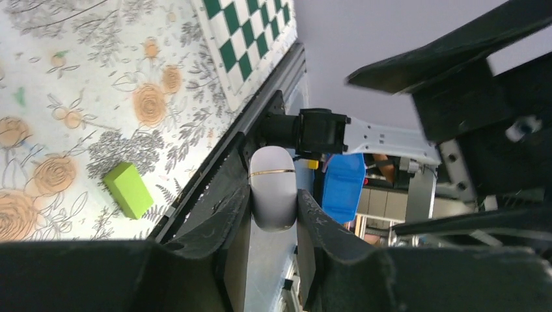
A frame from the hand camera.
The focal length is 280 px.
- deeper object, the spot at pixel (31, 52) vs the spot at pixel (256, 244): spot at pixel (256, 244)
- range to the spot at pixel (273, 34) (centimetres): 54.0
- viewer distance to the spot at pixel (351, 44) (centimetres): 68.8
